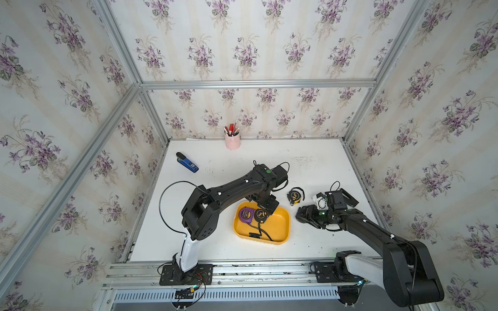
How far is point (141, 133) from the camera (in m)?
1.01
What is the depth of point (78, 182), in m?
0.59
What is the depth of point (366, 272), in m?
0.56
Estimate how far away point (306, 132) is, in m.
1.25
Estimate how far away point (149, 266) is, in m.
0.78
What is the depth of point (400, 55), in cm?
84.6
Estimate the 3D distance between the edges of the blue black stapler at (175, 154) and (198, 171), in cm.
16.2
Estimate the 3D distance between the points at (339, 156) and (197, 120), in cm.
89.7
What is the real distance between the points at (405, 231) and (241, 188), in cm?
79.2
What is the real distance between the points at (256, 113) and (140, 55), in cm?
63.5
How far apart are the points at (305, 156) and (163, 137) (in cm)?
90.2
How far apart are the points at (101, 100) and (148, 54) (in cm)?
29.7
